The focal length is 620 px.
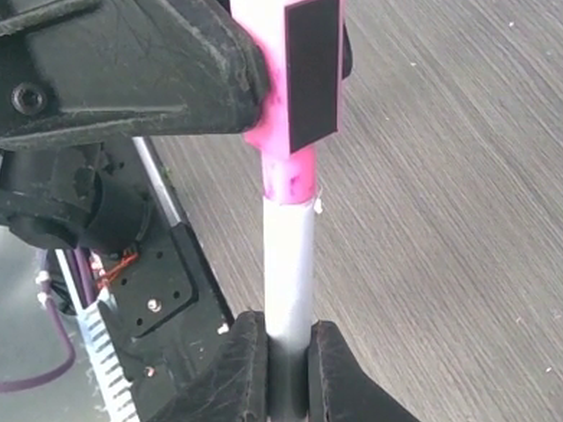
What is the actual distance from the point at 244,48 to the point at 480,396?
342 millimetres

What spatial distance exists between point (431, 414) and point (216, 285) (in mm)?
196

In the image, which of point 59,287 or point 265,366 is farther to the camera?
point 59,287

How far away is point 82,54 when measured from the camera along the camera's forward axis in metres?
0.117

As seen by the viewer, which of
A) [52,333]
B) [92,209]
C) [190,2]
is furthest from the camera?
[52,333]

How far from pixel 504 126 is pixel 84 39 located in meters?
0.361

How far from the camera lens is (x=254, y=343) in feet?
0.399

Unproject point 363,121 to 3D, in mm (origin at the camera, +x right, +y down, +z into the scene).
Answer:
(62, -67, 474)

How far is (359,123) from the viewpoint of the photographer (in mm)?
475

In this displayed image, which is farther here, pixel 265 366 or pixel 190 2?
pixel 265 366

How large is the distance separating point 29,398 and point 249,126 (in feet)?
1.735

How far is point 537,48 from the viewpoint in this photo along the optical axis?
0.428m

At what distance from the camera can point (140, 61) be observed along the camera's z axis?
0.105 meters

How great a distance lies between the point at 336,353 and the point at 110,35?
6.8 cm

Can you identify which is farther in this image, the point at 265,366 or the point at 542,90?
the point at 542,90

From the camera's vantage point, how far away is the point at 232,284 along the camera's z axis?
0.484 m

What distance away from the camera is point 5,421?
54.9 cm

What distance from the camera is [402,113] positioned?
1.510ft

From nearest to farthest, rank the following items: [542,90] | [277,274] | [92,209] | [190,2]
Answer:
[190,2]
[277,274]
[542,90]
[92,209]

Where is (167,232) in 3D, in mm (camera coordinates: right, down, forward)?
(-93, 18, 516)

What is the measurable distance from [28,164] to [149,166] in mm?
141

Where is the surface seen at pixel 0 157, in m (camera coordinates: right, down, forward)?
(-0.183, -0.034, 0.416)

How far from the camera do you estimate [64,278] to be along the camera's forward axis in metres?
0.566
